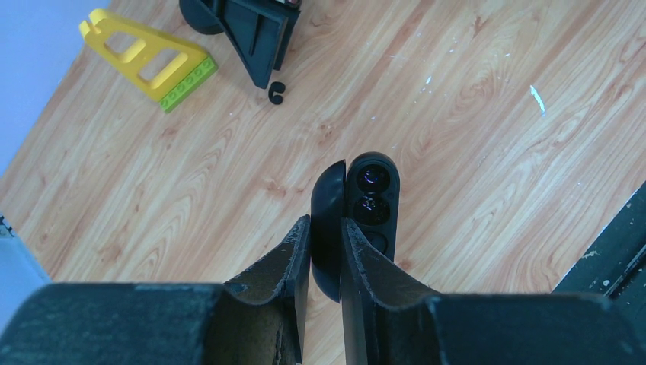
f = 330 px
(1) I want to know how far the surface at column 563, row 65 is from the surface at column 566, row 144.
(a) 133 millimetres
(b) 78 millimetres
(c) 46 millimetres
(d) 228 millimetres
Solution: b
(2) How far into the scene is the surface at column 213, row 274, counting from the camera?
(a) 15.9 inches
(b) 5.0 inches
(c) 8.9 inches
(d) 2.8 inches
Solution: a
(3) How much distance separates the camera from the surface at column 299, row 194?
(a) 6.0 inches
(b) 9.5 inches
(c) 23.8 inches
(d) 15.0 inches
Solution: d
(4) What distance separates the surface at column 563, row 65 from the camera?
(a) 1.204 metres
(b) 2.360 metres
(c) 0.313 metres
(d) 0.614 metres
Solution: c
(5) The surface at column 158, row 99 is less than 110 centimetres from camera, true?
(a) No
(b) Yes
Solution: b
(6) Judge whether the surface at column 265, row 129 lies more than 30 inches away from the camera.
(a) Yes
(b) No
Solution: b
